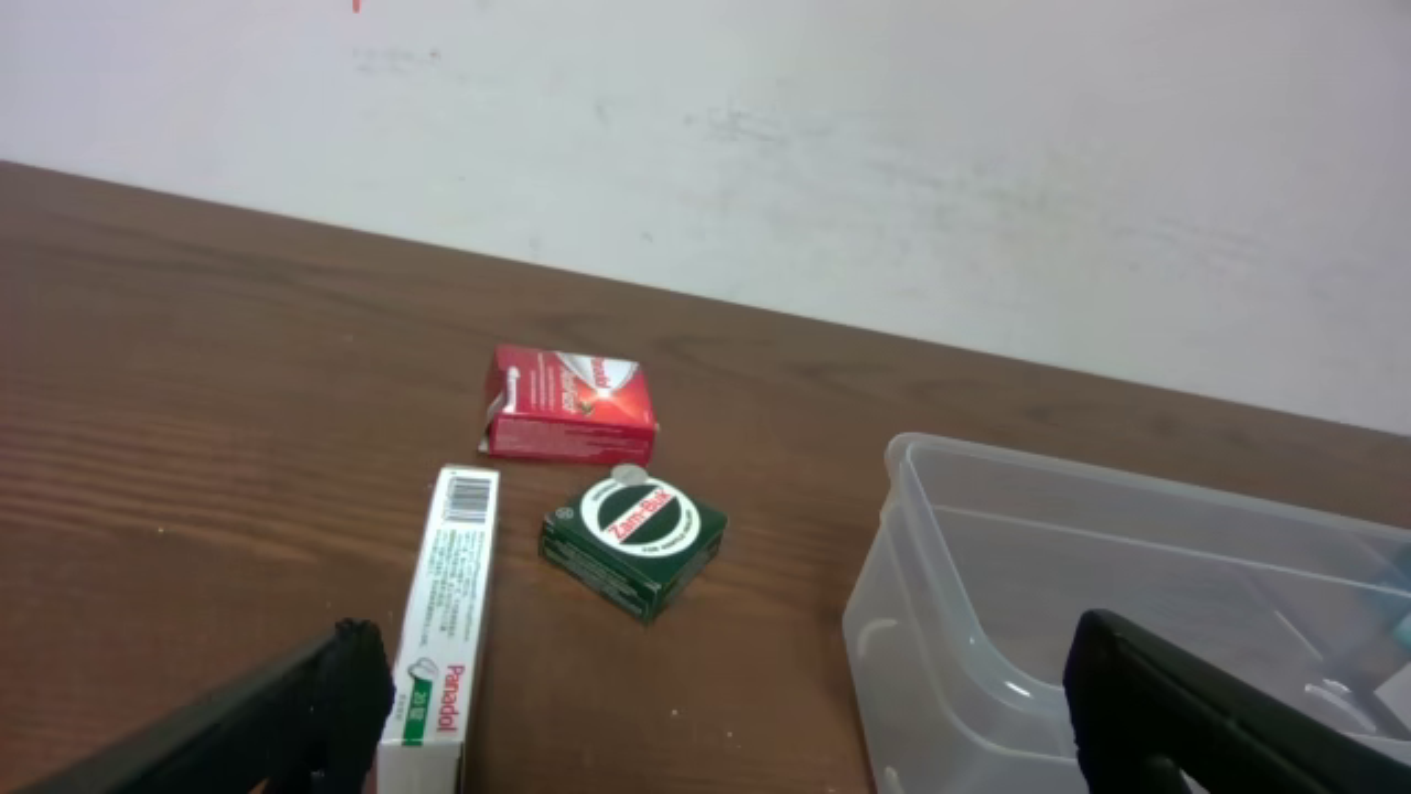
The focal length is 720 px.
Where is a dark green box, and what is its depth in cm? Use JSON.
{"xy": [633, 537], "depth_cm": 32.0}
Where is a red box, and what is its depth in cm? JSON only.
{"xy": [569, 404], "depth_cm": 38.5}
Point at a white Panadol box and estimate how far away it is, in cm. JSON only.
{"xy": [437, 651], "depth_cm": 22.0}
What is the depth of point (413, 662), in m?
0.21
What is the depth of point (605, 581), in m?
0.31
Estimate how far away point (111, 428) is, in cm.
33.3
